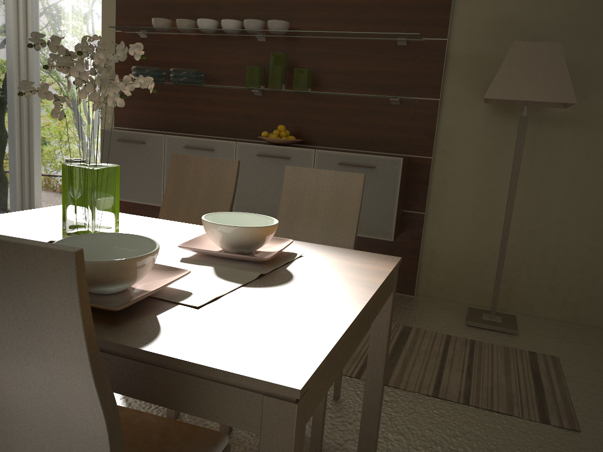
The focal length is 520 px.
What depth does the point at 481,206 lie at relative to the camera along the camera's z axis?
12.2 ft

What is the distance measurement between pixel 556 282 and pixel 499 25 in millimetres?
1798

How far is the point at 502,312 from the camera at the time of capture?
3.73 metres

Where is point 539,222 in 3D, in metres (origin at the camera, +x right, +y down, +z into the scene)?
(1.64, -0.03, 3.60)

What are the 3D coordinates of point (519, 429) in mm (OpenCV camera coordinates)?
(929, 868, 2229)

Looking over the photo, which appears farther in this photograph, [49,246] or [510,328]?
[510,328]

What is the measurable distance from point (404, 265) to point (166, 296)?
9.67 feet

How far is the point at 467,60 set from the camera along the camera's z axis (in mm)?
3595

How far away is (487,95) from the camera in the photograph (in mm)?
3074

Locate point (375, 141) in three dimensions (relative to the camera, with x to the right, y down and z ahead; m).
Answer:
(0.54, -0.62, 3.85)

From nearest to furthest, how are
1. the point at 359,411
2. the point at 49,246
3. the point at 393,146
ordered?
the point at 49,246, the point at 359,411, the point at 393,146

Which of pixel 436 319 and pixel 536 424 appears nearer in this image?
pixel 536 424

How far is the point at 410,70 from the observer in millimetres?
3693

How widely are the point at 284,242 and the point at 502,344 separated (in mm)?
2033

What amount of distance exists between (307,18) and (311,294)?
3.11 m

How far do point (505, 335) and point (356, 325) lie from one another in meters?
2.44

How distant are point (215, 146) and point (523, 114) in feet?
7.00

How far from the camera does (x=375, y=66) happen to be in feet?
12.4

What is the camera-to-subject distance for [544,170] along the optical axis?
11.6 feet

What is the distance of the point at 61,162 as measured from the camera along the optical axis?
5065mm

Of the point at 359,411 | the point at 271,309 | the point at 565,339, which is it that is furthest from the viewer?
the point at 565,339

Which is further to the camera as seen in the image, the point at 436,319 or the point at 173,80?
the point at 173,80

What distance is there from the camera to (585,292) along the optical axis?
140 inches
